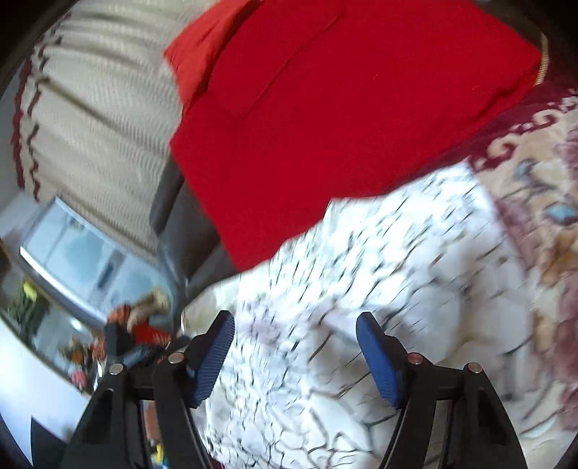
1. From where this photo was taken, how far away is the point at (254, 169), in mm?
408 millimeters
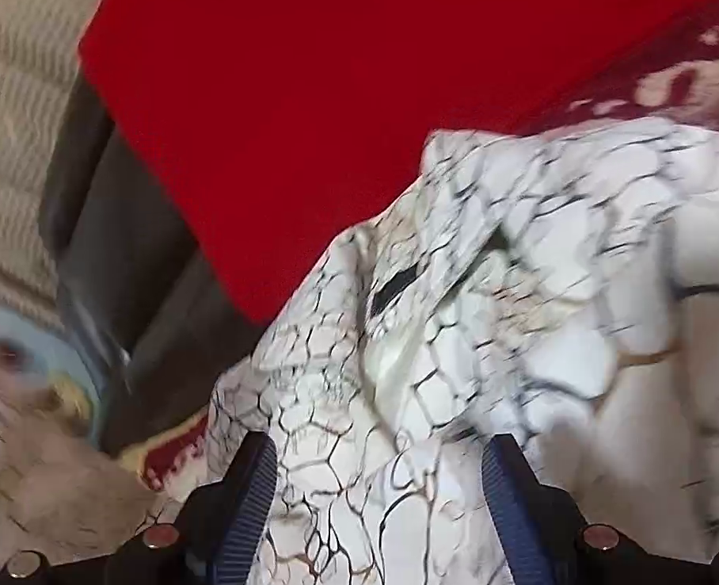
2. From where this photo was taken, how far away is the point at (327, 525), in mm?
273 millimeters
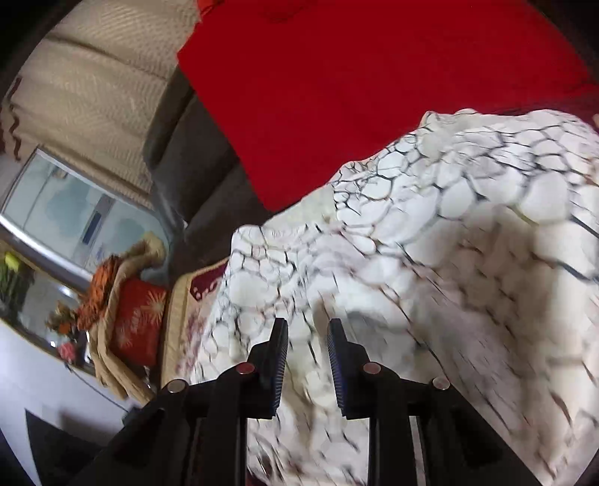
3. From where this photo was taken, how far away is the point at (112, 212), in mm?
877 millimeters
